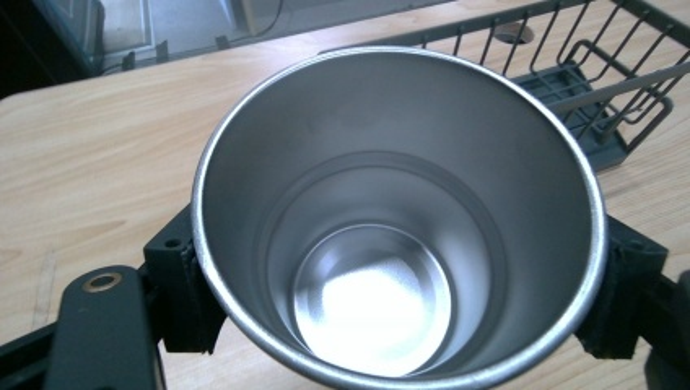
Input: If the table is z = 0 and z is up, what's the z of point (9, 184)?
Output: ~0.000 m
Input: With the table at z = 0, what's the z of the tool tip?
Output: ~0.133 m
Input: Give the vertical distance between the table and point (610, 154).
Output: ~0.015 m
